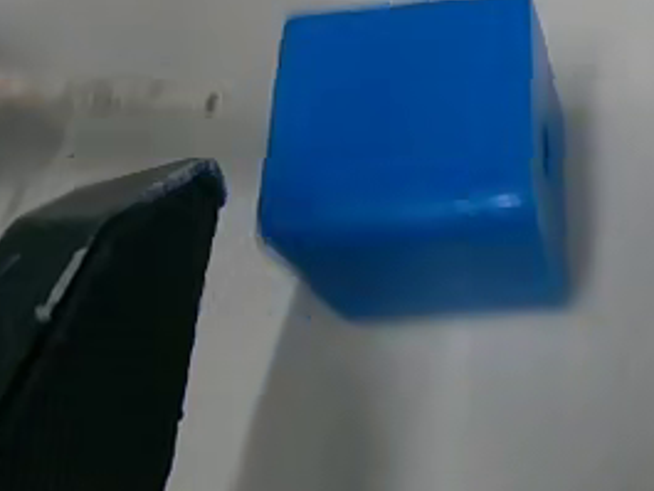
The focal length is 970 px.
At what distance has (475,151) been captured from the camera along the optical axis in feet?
0.31

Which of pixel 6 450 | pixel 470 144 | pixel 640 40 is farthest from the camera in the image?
pixel 640 40

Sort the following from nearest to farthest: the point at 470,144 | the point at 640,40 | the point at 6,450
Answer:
1. the point at 6,450
2. the point at 470,144
3. the point at 640,40

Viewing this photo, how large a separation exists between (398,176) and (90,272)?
35mm

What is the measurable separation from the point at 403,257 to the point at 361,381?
0.069ft

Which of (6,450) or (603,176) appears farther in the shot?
(603,176)

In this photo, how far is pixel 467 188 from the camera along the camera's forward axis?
0.09m

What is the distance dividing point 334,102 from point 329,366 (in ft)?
0.11

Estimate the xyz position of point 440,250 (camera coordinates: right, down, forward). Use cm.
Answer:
(1.2, 0.0, 10.0)

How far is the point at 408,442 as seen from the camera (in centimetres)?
11.3

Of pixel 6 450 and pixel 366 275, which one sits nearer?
pixel 6 450

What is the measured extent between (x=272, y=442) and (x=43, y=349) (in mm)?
55

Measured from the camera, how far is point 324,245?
0.10 metres

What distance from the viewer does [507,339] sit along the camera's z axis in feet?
0.37

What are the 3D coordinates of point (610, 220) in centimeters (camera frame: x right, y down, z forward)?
(3.4, -0.3, 11.3)

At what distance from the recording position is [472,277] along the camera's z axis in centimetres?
10.6

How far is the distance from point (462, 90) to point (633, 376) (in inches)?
1.46

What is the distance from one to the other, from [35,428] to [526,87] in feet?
0.18

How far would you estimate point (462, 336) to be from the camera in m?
0.12

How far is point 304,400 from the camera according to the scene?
0.12 metres

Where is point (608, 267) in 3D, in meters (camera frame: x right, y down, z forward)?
(0.033, 0.003, 0.111)

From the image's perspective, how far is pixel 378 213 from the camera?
3.85 inches
